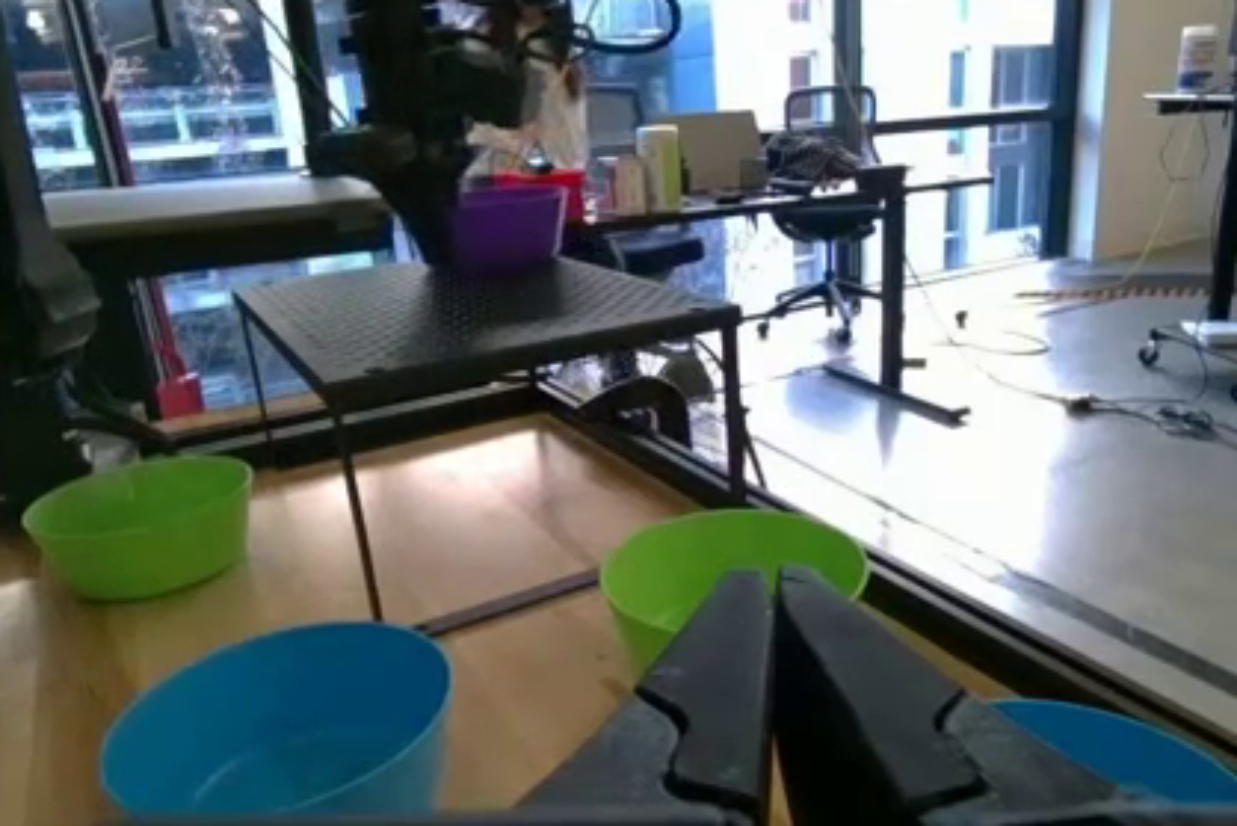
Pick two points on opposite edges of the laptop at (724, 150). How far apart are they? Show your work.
True size: about 22.6 cm
Edges: (683, 156), (763, 146)
Size in pixels = sqrt((763 - 683)^2 + (156 - 146)^2) = 81 px
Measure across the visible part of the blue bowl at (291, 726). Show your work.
True size: about 11.5 cm
Edges: (116, 723), (441, 718)
Size in pixels = sqrt((441 - 116)^2 + (723 - 718)^2) = 325 px
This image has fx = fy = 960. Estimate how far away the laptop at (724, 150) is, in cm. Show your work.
Depth = focal length * true size / size in pixels = 960 * 22.6 / 81 = 267.9 cm
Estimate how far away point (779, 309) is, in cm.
409.4
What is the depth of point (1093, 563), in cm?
237.7
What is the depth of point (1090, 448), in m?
3.079
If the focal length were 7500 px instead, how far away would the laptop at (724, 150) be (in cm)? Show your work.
Depth = focal length * true size / size in pixels = 7500 * 22.6 / 81 = 2092.6 cm
